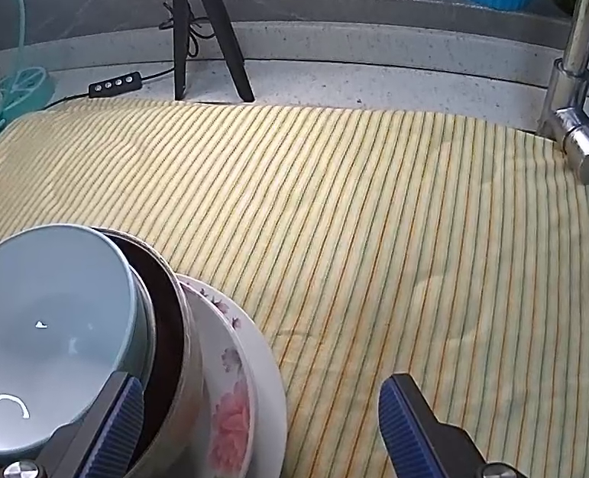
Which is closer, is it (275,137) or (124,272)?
(124,272)

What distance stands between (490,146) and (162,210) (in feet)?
0.917

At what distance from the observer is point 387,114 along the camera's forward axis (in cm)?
41.2

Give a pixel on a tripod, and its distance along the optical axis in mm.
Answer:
[220,19], 436 mm

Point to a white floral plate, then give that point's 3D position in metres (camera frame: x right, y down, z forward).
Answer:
[231,424], at (-0.029, 0.087, 0.208)

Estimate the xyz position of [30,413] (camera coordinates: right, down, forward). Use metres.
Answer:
(-0.102, 0.068, 0.155)

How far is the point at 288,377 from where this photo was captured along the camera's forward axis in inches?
10.65

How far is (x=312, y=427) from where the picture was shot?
0.819 feet

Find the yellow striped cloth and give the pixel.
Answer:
(487, 264)

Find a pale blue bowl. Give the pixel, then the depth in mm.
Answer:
(36,333), 188 mm

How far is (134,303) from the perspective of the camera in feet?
0.548

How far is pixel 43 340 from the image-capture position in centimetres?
18.6

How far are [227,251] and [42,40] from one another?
1.742 ft

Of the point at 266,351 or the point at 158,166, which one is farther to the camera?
the point at 158,166

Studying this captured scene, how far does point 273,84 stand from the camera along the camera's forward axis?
0.520 m

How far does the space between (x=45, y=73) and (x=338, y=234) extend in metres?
0.506

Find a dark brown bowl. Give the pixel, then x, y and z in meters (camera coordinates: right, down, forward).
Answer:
(169,333), at (-0.049, 0.037, 0.179)

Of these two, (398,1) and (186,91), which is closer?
(398,1)

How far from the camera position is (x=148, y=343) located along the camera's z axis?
17.1 cm

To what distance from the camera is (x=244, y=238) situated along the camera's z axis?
1.105 ft

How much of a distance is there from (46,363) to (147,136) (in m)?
0.296

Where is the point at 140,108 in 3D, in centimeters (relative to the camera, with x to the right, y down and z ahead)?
(-15.9, -13.8, 46.6)
